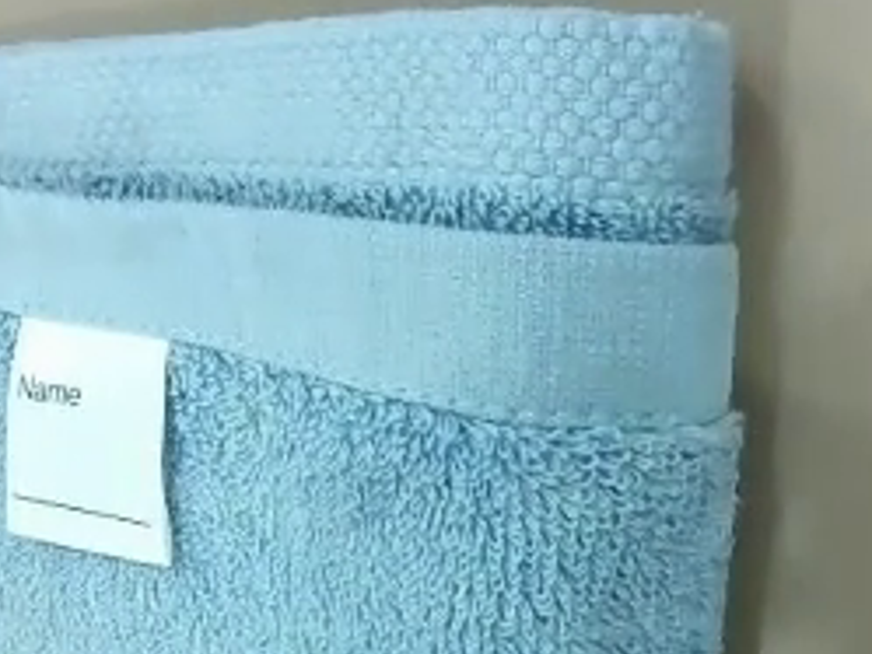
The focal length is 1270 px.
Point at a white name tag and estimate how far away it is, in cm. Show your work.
Pixel: (92, 445)
Edges: (87, 330), (87, 550)
Size in pixels = 550 - 330 = 220 px
Physical size ≈ 3.1 cm
Distance = focal length * physical size / size in pixels = 1270 * 3.1 / 220 = 17.9 cm
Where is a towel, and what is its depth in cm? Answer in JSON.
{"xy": [299, 543], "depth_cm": 15.6}
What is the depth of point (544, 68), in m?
0.126
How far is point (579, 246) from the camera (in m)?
0.128
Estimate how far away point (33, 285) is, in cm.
17.0
